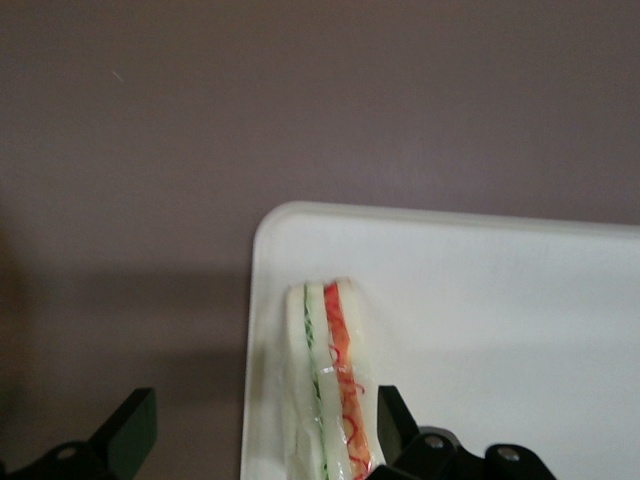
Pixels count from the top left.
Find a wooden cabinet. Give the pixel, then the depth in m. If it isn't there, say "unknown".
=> unknown
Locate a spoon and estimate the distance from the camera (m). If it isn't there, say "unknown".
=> unknown
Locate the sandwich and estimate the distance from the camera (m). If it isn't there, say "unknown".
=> (329, 380), 0.239 m
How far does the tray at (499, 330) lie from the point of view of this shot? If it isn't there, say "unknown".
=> From where the picture was taken, the tray at (499, 330) is about 0.302 m away.
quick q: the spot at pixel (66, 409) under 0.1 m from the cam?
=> no
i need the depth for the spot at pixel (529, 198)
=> The spot at pixel (529, 198) has a depth from the camera of 0.304 m.
